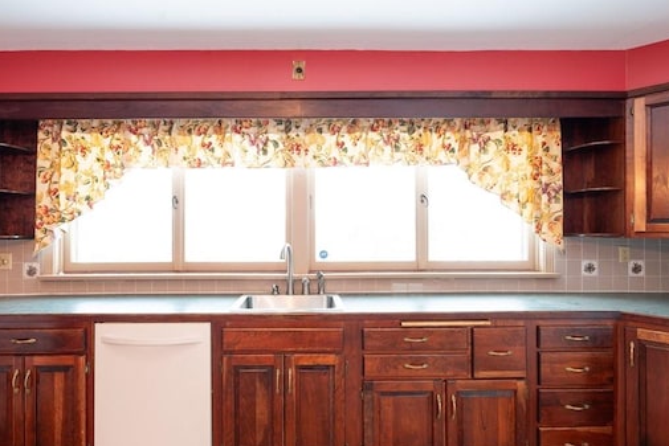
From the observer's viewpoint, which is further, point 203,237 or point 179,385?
point 203,237

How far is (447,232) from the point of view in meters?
3.59

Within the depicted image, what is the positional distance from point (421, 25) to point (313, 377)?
188cm

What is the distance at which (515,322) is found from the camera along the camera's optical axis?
2.89m

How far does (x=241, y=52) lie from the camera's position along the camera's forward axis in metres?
3.08

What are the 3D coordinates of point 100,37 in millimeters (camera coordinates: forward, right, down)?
(2883, -1256, -993)

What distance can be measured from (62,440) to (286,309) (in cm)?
137

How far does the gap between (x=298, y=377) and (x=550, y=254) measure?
184 cm

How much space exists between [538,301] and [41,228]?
9.71ft

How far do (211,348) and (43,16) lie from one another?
1.83m

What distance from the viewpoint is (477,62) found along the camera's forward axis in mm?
3179

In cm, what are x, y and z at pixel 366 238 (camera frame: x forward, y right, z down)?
(355, 20, 10)

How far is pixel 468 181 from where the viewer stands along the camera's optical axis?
3.54 meters

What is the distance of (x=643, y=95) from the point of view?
3130mm

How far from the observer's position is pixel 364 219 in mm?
3552

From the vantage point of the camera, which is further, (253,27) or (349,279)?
(349,279)

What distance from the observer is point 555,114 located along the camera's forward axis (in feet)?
10.5

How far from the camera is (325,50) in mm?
3114

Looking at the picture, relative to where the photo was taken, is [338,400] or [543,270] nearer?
[338,400]

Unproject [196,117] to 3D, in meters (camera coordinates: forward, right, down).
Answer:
(3.06, -0.78, -0.60)

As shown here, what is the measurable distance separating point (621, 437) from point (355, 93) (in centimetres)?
229
